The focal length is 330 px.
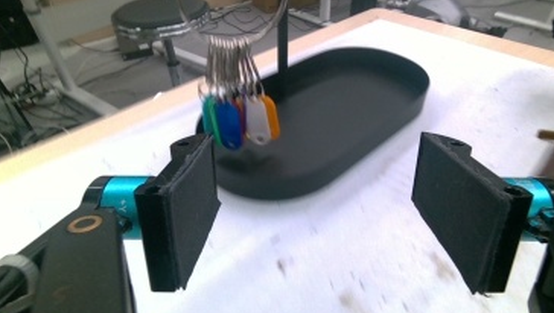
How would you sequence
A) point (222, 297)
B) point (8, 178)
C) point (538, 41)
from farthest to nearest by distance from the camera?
point (538, 41) → point (8, 178) → point (222, 297)

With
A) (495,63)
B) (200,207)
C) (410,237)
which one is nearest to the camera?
(200,207)

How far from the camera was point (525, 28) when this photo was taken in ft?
7.056

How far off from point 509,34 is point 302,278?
2515 millimetres

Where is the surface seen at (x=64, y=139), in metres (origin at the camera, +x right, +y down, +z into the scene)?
(-0.237, -0.020, 0.374)

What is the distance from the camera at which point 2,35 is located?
203.7 centimetres

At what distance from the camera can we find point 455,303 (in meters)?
0.216

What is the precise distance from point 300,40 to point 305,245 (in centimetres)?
43.5

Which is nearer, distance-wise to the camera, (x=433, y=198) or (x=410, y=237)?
(x=433, y=198)

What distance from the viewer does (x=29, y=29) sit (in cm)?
209.3

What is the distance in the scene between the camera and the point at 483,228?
7.5cm

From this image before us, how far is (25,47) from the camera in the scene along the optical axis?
2.119 metres

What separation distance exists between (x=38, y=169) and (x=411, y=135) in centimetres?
38.4

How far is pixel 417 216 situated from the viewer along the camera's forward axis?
26.9 centimetres

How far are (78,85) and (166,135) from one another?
5.553 feet

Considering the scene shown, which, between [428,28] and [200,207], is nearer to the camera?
[200,207]

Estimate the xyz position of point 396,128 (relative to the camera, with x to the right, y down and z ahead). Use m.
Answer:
(0.127, -0.030, 0.345)

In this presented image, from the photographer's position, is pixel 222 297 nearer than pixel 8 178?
Yes

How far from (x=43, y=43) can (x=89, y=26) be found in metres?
0.214

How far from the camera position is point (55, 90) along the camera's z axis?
5.304 feet

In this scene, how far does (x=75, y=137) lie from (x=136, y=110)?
0.079 metres

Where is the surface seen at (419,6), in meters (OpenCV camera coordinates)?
(0.807, -0.850, 1.827)

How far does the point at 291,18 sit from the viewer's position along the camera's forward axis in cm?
240.8
